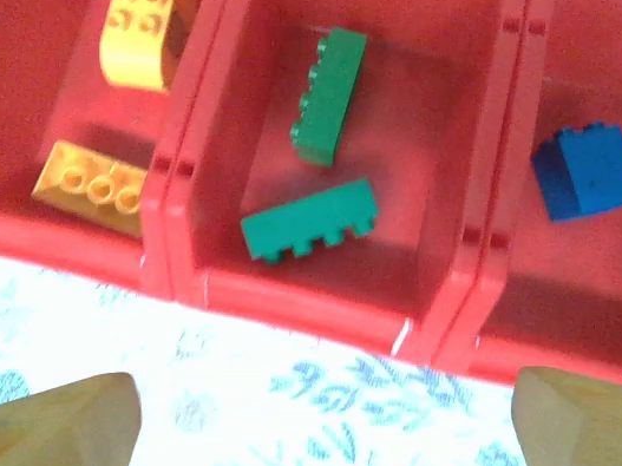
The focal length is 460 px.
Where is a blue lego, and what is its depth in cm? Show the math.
Location: (586, 174)
Edge pixels: (573, 131), (599, 212)
Apparent size = sqrt((599 - 573)^2 + (212 - 131)^2) = 85 px
Actual size: about 4.1 cm
Distance = focal length * actual size / apparent size = 460 * 4.1 / 85 = 22.2 cm
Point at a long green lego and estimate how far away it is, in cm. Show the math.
Location: (321, 215)
Edge pixels: (248, 245), (375, 203)
Apparent size = sqrt((375 - 248)^2 + (245 - 203)^2) = 134 px
Actual size: about 6.3 cm
Distance = focal length * actual size / apparent size = 460 * 6.3 / 134 = 21.6 cm
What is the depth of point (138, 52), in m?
0.227
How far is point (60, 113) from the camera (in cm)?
26.1
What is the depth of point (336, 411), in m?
0.238
